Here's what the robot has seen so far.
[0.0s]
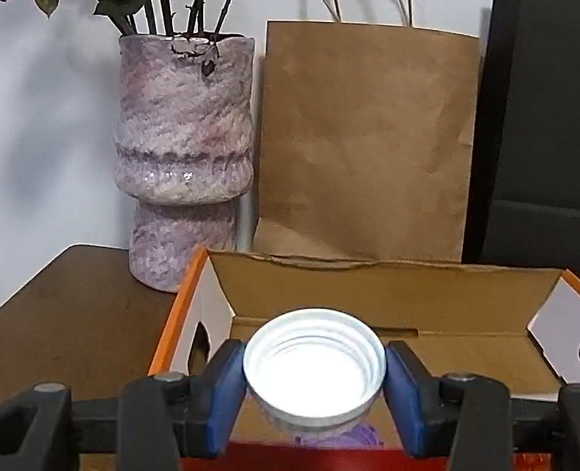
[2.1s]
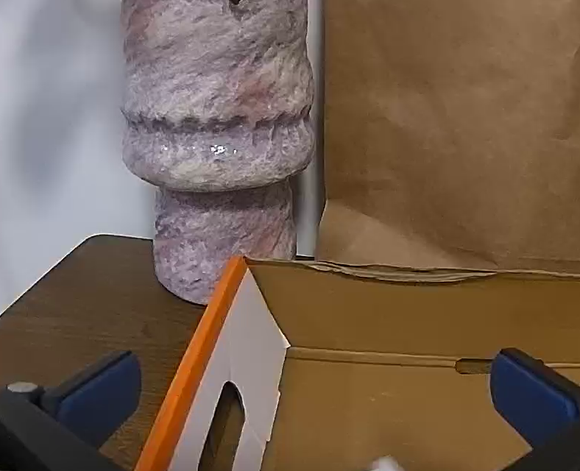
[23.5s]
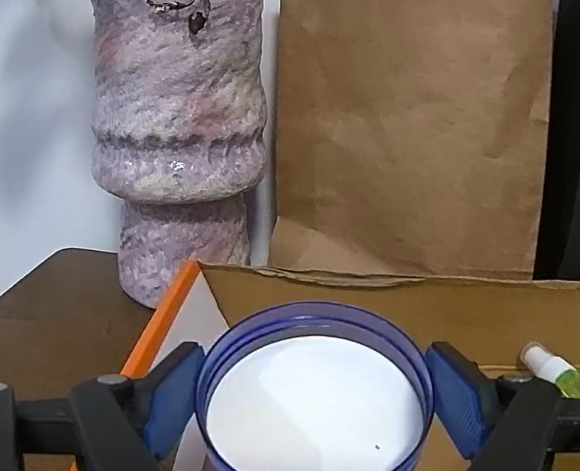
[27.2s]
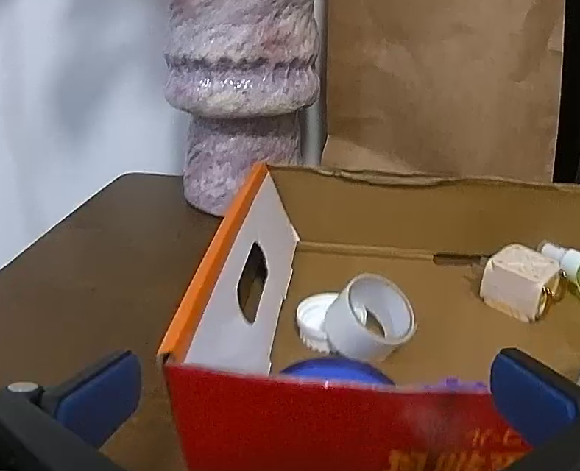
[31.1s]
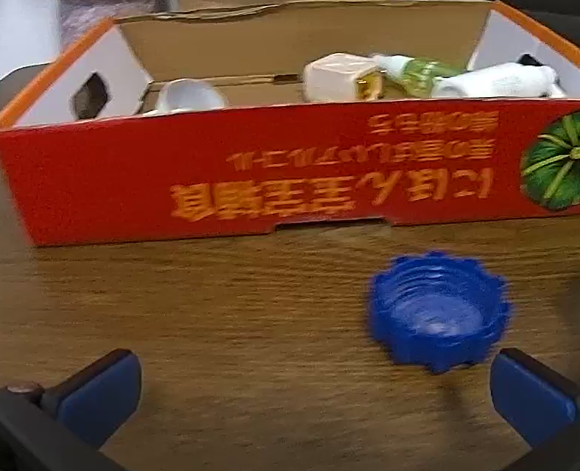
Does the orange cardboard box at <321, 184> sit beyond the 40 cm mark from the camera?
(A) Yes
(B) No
B
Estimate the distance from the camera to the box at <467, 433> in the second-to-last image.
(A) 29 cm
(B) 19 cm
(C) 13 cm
B
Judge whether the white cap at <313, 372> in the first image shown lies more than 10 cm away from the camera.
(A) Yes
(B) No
A
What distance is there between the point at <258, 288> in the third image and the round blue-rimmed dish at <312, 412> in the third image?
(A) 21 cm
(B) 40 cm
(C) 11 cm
A
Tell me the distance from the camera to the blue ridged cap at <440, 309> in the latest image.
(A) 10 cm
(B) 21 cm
B
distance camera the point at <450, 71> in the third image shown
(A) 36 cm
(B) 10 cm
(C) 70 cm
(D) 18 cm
A
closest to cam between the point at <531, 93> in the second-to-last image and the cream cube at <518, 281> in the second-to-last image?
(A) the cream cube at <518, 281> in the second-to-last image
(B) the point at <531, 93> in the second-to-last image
A
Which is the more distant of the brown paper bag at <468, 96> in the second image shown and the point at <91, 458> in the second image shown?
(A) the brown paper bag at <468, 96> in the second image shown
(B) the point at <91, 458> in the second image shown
A
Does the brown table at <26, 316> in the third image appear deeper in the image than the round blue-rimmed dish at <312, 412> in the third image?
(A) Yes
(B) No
A
